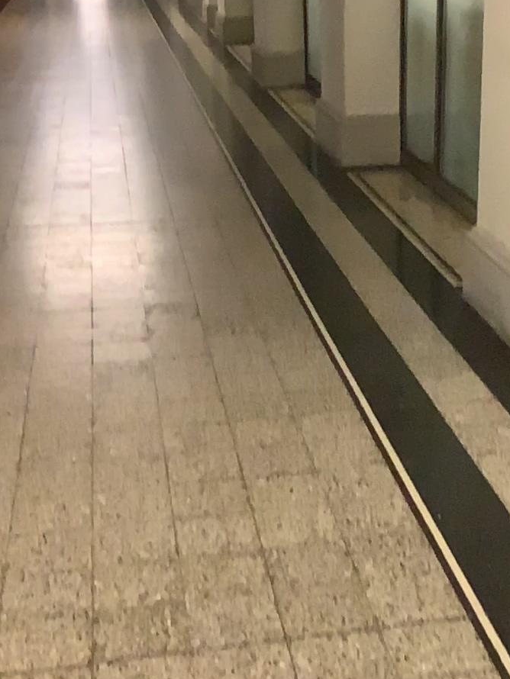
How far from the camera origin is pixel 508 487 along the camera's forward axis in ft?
10.5

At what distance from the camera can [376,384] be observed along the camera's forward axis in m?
3.94

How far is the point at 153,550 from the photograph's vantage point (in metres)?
2.96

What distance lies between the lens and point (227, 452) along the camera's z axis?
11.4 feet

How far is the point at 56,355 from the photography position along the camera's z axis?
4289 mm

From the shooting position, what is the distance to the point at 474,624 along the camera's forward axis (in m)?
2.58

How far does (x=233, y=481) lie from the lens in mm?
3294

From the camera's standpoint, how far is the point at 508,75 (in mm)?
3895
